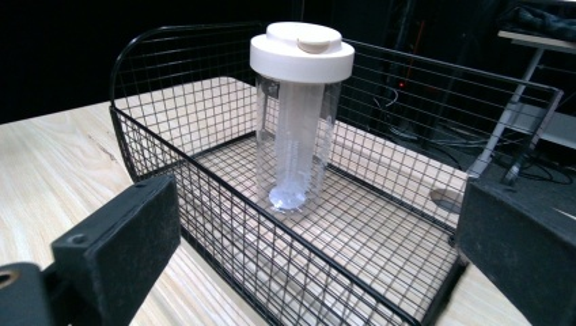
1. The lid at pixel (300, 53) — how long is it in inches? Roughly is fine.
3 inches.
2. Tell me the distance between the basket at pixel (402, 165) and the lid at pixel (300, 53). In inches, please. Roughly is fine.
11 inches.
